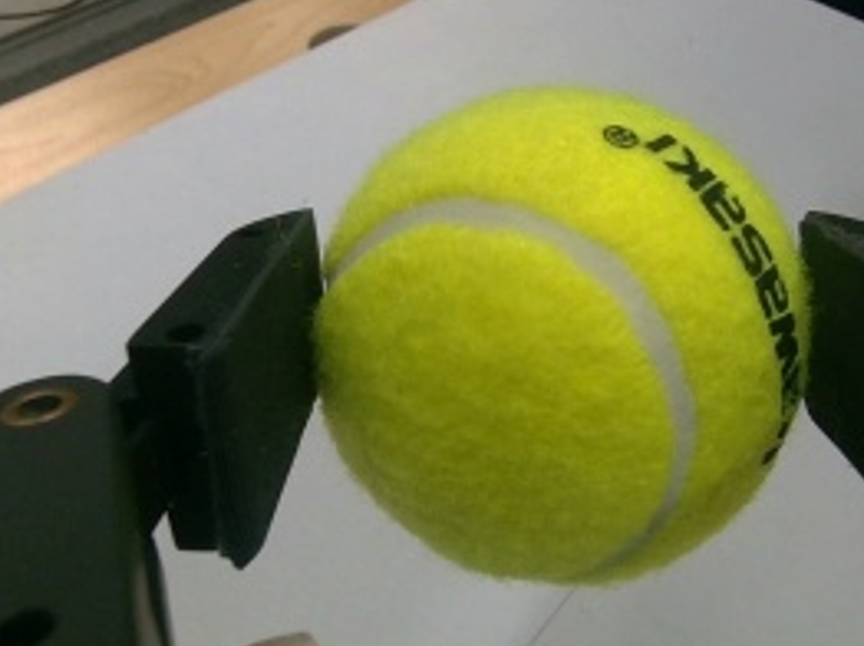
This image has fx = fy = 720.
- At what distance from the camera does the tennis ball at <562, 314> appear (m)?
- About 0.082 metres.
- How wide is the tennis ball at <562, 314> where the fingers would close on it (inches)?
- About 2.6 inches.
